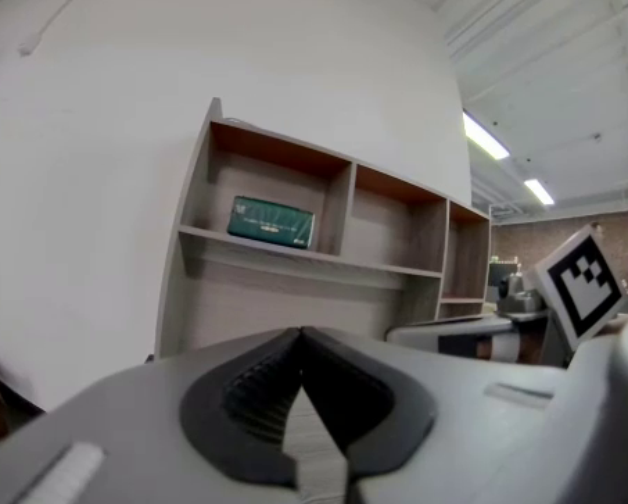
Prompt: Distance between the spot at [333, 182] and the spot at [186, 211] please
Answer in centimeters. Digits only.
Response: 34.0

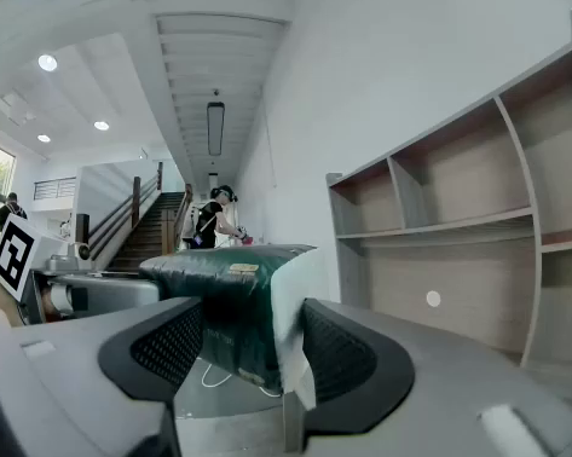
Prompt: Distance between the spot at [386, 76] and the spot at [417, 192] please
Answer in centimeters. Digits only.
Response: 43.5

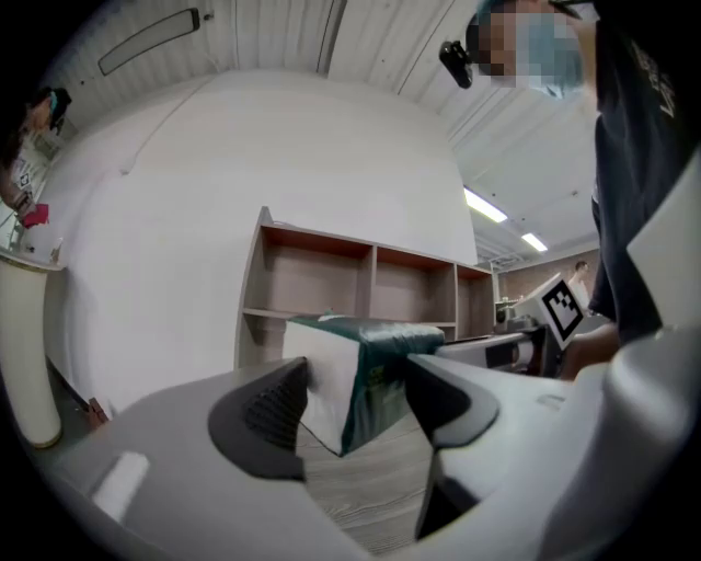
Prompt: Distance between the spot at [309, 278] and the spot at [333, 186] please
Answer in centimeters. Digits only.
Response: 37.2

